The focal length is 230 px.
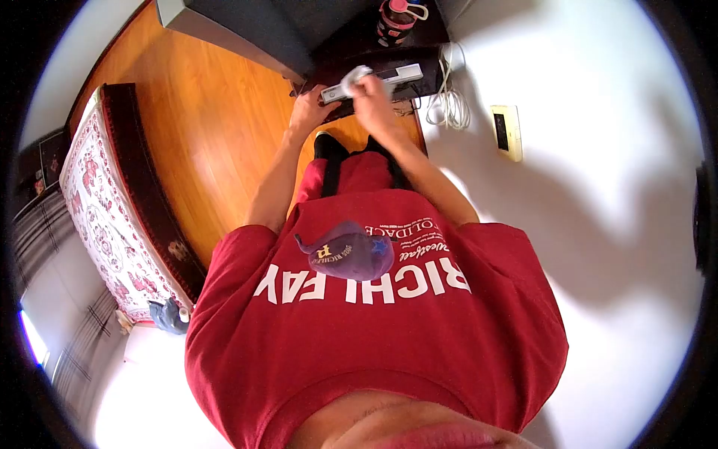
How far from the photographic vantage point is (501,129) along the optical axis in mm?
444

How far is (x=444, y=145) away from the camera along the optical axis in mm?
887

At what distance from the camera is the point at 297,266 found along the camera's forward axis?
26.8 cm

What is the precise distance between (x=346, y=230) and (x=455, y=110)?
64.2 cm

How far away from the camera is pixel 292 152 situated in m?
0.44

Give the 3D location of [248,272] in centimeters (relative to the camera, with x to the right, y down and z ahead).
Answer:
(-13.2, 6.1, 24.4)

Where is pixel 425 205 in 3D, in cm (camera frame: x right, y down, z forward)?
(11.6, -2.6, 39.1)

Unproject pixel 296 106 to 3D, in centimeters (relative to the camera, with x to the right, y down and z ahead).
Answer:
(-14.3, -25.6, 46.1)

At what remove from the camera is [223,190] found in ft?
4.29

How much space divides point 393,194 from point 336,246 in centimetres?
18.2

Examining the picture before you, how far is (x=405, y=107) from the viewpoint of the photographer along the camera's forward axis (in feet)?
3.78

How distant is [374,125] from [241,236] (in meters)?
0.33

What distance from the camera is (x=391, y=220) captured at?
34.6 centimetres

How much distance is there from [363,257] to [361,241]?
28mm

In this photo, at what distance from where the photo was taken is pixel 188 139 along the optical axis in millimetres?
1153

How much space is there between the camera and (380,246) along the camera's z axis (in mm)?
300
